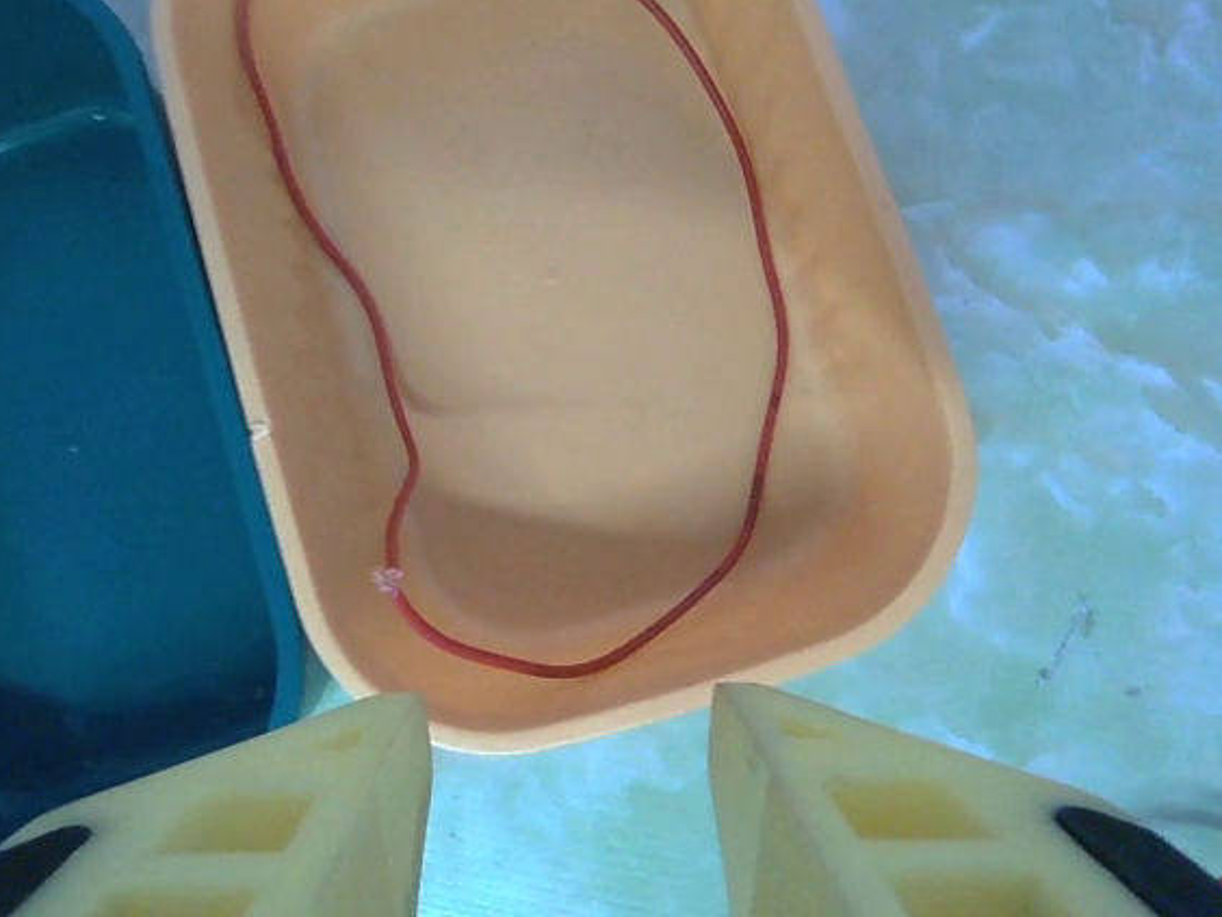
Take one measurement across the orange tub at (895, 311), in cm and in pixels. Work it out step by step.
Real size: about 16.3 cm
Edge pixels: (232, 354), (882, 182)
Size in pixels = sqrt((882 - 232)^2 + (354 - 182)^2) = 672 px
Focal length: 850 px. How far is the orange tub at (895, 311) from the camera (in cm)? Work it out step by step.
Depth = focal length * real size / size in pixels = 850 * 16.3 / 672 = 20.6 cm
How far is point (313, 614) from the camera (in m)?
0.199
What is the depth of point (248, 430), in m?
0.207
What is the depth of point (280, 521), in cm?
20.2
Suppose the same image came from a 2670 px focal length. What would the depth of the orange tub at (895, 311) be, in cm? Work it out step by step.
Depth = focal length * real size / size in pixels = 2670 * 16.3 / 672 = 64.8 cm
